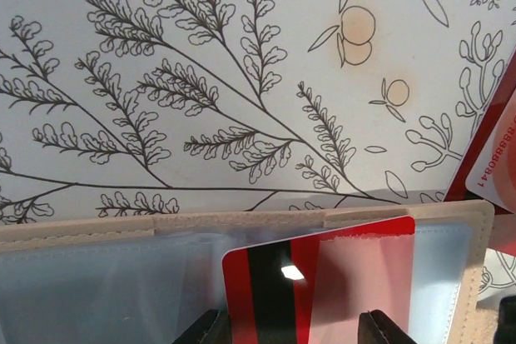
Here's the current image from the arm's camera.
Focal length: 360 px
is the red card near (268, 283) within 3 centimeters of the gripper axis?
(A) Yes
(B) No
-> A
If the card holder near (60, 233) marks the destination, how far should the red card near (268, 283) travel left/right, up/down and forward/back as the camera sees it?
(A) right by 4.7 centimeters, up by 1.4 centimeters, back by 1.2 centimeters
(B) left by 4.7 centimeters, up by 1.4 centimeters, back by 1.2 centimeters
-> B
